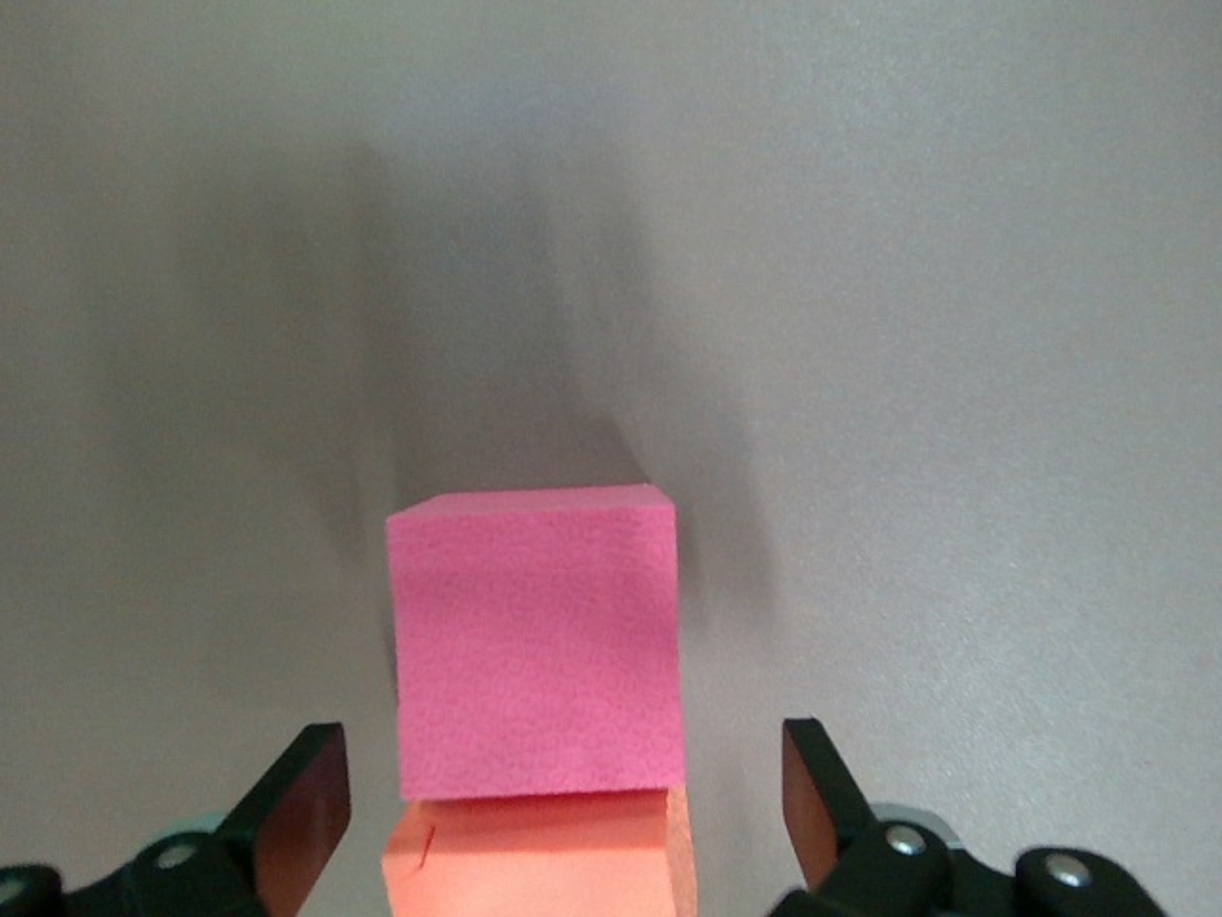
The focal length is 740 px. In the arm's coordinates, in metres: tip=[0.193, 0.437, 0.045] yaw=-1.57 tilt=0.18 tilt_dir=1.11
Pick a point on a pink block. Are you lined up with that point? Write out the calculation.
Pink block: at (537, 597)
Going straight down, the gripper lands at: (566, 730)
Error right in the picture ≈ -0.004 m
Error up in the picture ≈ 0.032 m
Picture right, in the arm's axes = (cos(yaw), sin(yaw)) = (cos(-1.57), sin(-1.57)) = (0.001, -1.000)
Picture up, in the arm's axes = (-sin(yaw), cos(yaw)) = (1.000, 0.001)
Move = error right × picture right + error up × picture up = -0.004 × (0.001, -1.000) + 0.032 × (1.000, 0.001) = (0.032, 0.004) m
Target = tip + move = (0.193, 0.437) + (0.032, 0.004) = (0.225, 0.441) m
Distance to move = √(0.032² + 0.004²) = 0.032 m
Lined up (within 0.02 m)? 0.032 ≥ 0.02, so no
